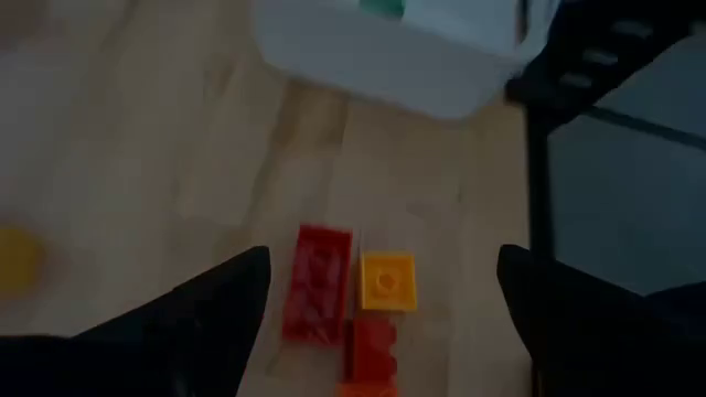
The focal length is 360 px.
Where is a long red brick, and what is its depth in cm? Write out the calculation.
Position in the image: (318, 282)
Endpoints: (310, 342), (325, 227)
Apparent size = sqrt((325 - 310)^2 + (342 - 227)^2) = 116 px
Real size ≈ 6.3 cm
Depth = focal length * real size / apparent size = 360 * 6.3 / 116 = 19.6 cm
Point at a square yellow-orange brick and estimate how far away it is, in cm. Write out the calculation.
Position in the image: (388, 280)
Endpoints: (387, 253), (387, 311)
Apparent size = 311 - 253 = 58 px
Real size ≈ 3.3 cm
Depth = focal length * real size / apparent size = 360 * 3.3 / 58 = 20.5 cm
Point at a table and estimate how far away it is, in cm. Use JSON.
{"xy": [166, 165], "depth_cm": 23.1}
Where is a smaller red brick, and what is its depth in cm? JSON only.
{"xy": [375, 352], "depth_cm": 18.2}
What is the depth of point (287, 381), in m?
0.198
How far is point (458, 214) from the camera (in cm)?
25.7
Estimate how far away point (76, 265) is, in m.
0.201
